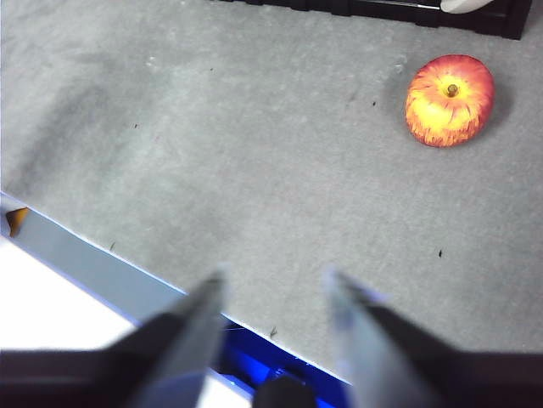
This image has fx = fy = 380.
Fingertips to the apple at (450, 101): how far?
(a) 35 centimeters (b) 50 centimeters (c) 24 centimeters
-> c
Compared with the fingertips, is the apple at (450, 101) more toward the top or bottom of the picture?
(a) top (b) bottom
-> a
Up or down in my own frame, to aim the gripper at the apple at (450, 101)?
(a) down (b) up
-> b
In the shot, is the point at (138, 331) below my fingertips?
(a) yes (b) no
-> a
